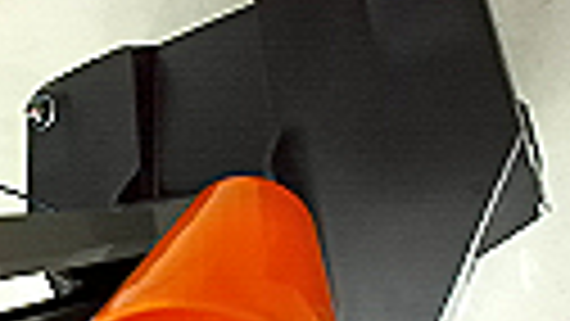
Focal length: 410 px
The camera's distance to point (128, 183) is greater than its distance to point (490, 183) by 0.14 meters.
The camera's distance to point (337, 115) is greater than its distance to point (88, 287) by 0.18 meters.
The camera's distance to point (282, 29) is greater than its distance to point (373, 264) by 0.08 meters.
